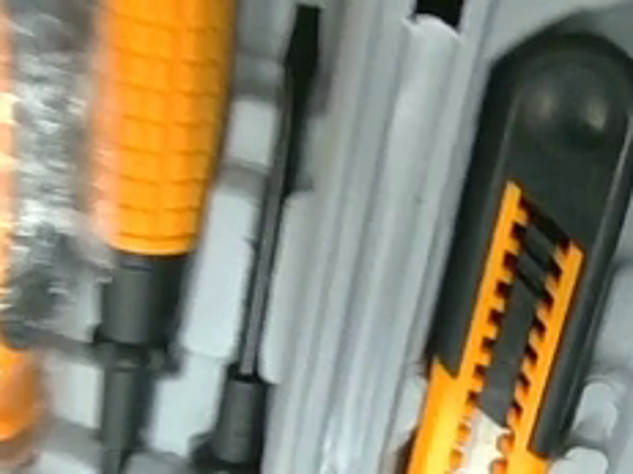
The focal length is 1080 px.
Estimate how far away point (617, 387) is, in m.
0.191
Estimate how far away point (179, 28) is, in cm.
17.1
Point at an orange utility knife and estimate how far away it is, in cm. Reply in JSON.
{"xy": [568, 102], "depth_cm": 16.3}
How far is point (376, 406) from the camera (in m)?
0.189
